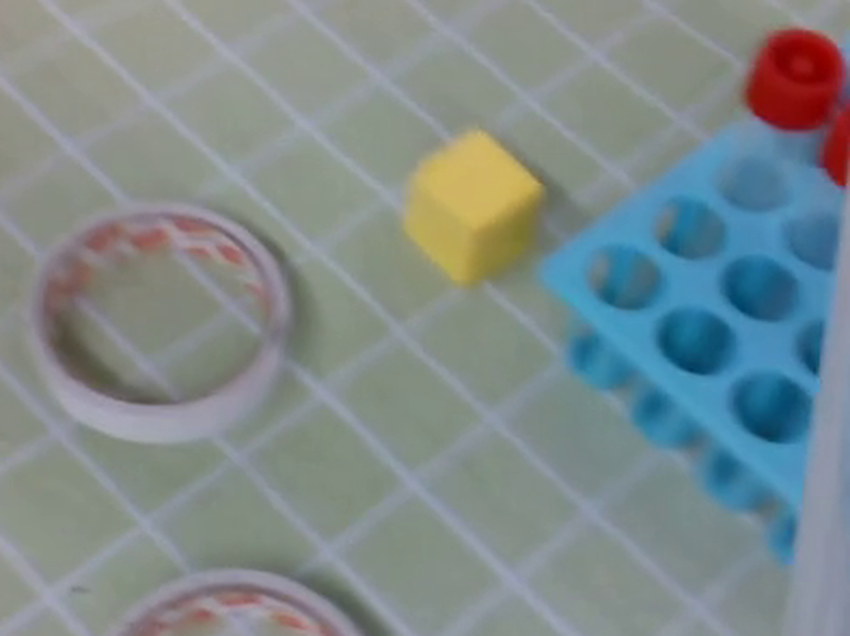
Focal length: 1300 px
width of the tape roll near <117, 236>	0.09 metres.
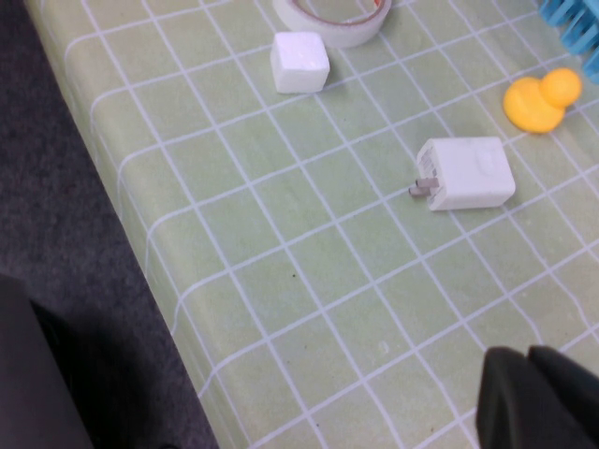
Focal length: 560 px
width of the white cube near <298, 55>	0.04 metres.
